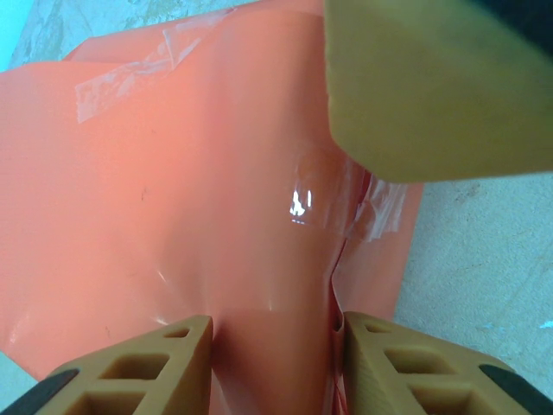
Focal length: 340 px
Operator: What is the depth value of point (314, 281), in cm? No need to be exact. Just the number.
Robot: 8
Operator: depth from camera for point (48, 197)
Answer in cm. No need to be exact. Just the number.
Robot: 14
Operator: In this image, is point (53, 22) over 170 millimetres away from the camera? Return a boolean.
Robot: True
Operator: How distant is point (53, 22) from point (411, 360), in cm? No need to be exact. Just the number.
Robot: 47
